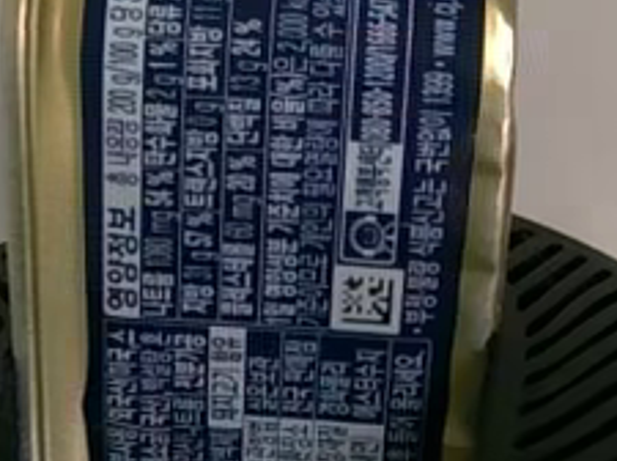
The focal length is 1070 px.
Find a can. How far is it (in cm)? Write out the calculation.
Pixel: (289, 305)
Opposite edges: (14, 292), (496, 301)
Apparent size = √((496 − 14)² + (301 − 292)²) = 482 px
Physical size ≈ 4.7 cm
Depth = focal length × physical size ÷ apparent size = 1070 × 4.7 ÷ 482 = 10.4 cm
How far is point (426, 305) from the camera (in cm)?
10.4
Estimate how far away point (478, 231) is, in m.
0.10
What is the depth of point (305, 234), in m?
0.10
